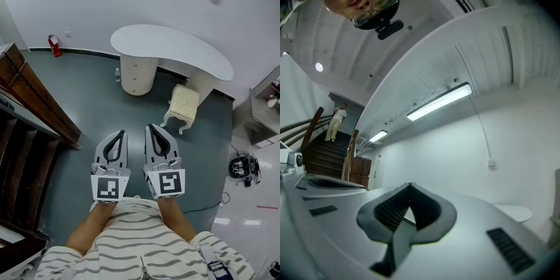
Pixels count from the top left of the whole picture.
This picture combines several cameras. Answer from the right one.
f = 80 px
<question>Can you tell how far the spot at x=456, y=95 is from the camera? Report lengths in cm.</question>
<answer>107 centimeters</answer>
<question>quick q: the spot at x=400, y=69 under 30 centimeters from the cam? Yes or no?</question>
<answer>no</answer>
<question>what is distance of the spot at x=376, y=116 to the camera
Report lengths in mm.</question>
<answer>2060 millimeters</answer>
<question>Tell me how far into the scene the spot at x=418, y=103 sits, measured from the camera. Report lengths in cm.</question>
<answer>167 centimeters</answer>
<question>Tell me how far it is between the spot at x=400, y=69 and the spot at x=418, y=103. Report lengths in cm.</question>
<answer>86 centimeters</answer>
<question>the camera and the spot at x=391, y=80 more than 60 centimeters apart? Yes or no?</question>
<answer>yes</answer>
